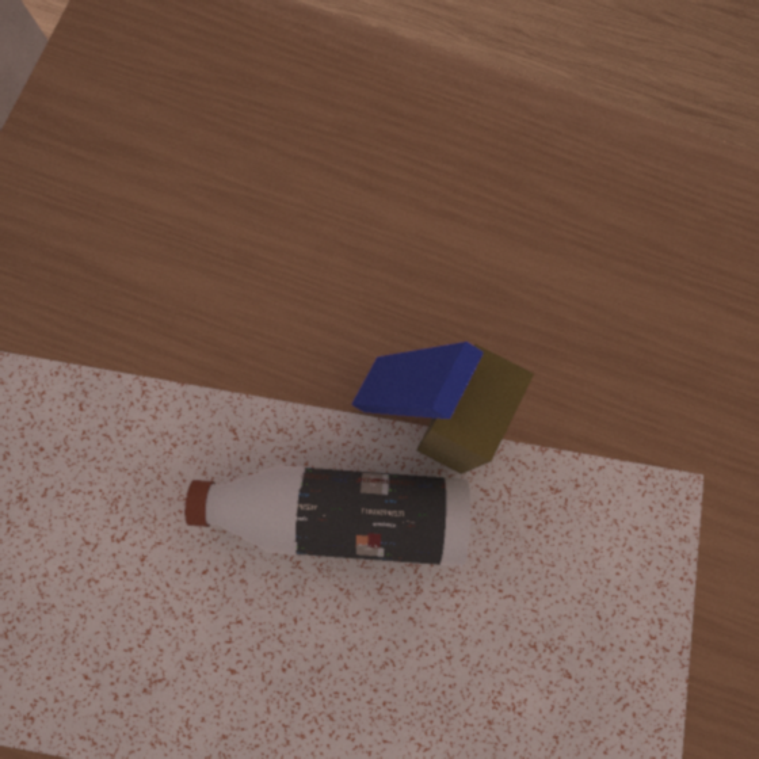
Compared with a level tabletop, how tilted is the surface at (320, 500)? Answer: 14 degrees
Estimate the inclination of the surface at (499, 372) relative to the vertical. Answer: 90 degrees
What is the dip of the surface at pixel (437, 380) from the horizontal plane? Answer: 69 degrees
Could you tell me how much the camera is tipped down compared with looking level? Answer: 79 degrees
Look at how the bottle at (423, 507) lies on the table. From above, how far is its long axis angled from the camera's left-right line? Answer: 4 degrees
